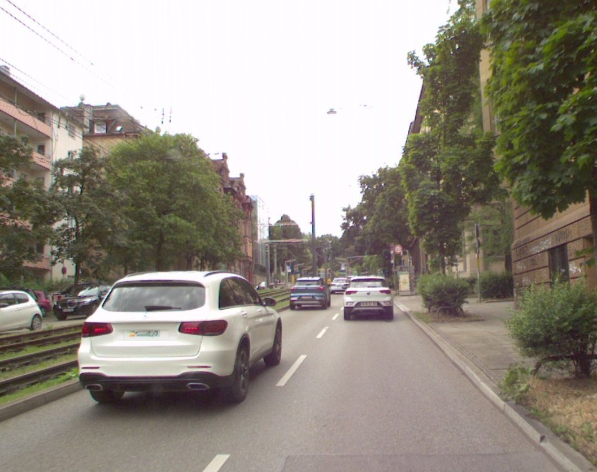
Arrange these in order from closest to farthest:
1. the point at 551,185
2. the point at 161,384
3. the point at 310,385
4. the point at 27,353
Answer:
the point at 551,185
the point at 161,384
the point at 310,385
the point at 27,353

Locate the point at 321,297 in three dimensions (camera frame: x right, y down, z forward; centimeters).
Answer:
(118, 286, 2529)

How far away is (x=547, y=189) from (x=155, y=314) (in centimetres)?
410

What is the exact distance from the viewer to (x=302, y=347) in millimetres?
11784

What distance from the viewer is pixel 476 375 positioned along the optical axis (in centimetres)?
719

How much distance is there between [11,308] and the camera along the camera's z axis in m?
18.5

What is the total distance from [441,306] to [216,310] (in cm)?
1064

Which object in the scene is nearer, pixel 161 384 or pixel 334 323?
pixel 161 384

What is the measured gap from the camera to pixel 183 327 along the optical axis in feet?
18.6

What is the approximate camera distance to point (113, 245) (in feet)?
116

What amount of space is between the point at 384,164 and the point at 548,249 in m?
31.3

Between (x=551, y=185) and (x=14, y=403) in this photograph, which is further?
(x=14, y=403)

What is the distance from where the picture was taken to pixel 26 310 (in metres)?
19.3

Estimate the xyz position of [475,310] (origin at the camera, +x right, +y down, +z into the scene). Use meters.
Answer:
(6.36, 2.60, 18.71)

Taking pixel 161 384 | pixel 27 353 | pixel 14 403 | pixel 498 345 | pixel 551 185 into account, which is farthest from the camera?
pixel 27 353

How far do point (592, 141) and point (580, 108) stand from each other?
31 centimetres

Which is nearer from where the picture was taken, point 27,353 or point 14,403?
point 14,403

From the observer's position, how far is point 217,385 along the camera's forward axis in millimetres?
5870

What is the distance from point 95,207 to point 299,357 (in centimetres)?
2535

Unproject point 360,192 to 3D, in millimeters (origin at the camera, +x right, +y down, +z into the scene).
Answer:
(5470, -3559, 46433)

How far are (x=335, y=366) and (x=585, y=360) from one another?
430 centimetres

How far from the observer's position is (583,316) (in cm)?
518

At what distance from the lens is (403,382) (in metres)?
7.55
